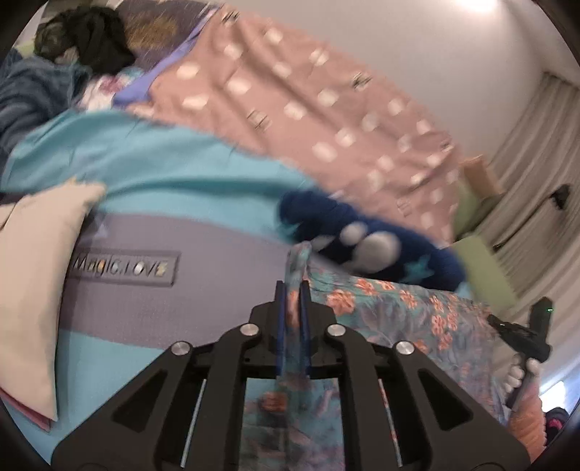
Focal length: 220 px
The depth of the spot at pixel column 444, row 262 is 30.4 centimeters.
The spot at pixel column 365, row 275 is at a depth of 32.7 centimeters.
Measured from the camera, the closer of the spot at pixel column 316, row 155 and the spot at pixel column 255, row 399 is the spot at pixel column 255, row 399.
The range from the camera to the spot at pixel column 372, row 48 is 71.6 centimeters.
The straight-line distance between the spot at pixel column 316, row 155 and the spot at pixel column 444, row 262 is 42.1 centimeters.
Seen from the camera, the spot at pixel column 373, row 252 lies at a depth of 30.7 centimeters.
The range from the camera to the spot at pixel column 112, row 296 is 16.5 centimeters.
